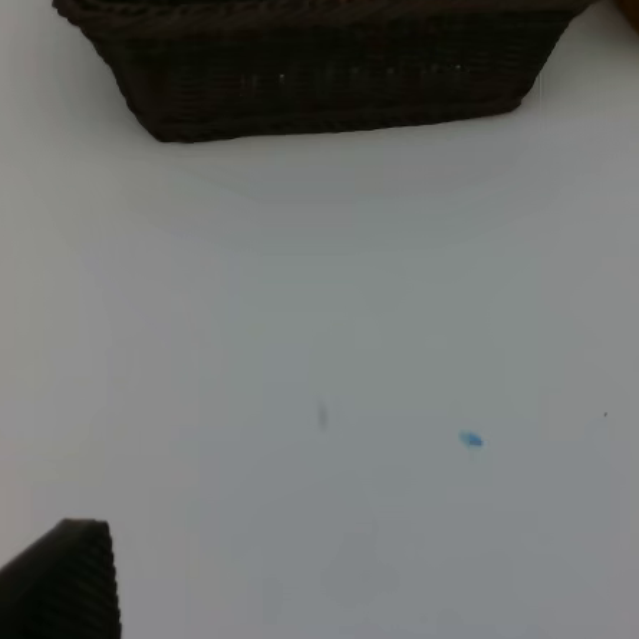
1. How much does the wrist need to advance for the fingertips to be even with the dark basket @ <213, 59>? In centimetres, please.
37.2 cm.
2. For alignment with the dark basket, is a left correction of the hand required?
Yes.
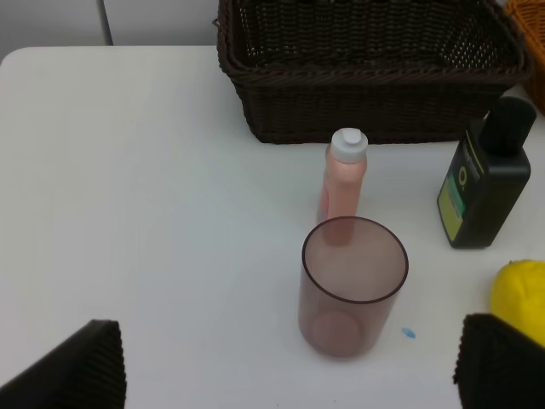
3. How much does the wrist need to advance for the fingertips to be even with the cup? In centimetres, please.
22.3 cm.
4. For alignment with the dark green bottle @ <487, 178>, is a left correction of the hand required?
No.
